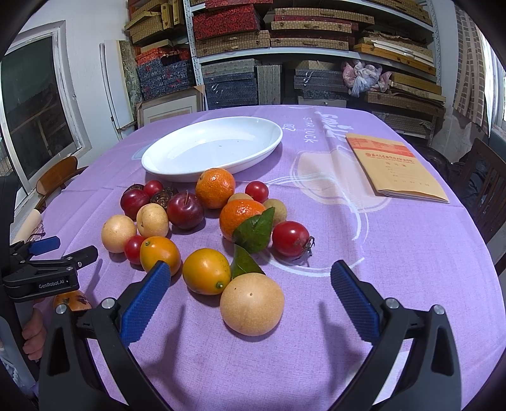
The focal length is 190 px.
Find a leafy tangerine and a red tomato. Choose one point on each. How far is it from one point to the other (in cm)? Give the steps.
Leafy tangerine: pixel (240, 215), depth ≈ 16.2 cm
Red tomato: pixel (290, 238), depth ≈ 15.5 cm
Difference in the image plane ≈ 4.5 cm
Depth difference = 16.2 - 15.5 = 0.7 cm
Total distance = √(difference in the image plane² + depth difference²) = √(4.5² + 0.7²) = 4.6 cm
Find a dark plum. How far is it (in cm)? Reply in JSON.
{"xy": [185, 210], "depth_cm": 18.8}
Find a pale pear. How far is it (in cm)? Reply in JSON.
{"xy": [251, 308], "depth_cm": 11.0}
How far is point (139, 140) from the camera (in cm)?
54.2
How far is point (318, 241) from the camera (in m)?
0.179
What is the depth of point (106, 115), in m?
1.097
